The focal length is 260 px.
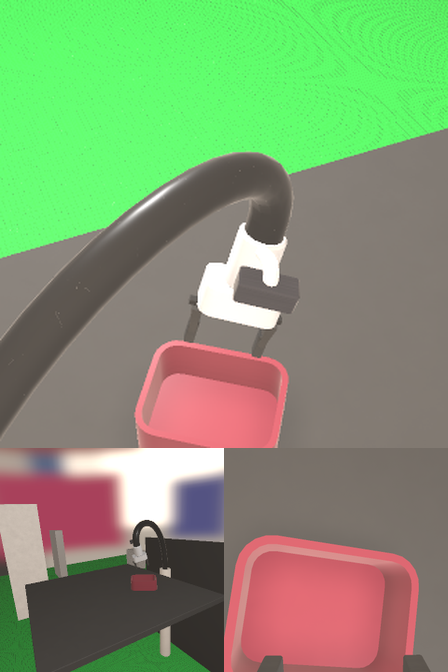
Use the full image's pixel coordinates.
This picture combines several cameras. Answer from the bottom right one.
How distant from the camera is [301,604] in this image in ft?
0.917

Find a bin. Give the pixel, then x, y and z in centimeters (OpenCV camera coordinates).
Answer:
(320, 608), at (-1.7, 5.2, 28.4)

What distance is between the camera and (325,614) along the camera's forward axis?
284mm

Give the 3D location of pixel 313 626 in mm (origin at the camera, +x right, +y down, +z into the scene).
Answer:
(-24, 71, 281)

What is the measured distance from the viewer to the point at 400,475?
31.9 cm

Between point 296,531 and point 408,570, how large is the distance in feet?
0.409

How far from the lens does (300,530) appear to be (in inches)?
11.31

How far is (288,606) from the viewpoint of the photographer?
0.276 metres

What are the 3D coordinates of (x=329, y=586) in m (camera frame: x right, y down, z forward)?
(-0.007, 0.029, 0.287)

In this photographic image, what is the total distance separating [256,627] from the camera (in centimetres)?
26.8

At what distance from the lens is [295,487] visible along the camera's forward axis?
0.949 feet

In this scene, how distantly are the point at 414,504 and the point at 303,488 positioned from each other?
0.135 meters

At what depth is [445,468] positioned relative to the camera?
33.3cm

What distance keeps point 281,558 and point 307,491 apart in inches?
3.13
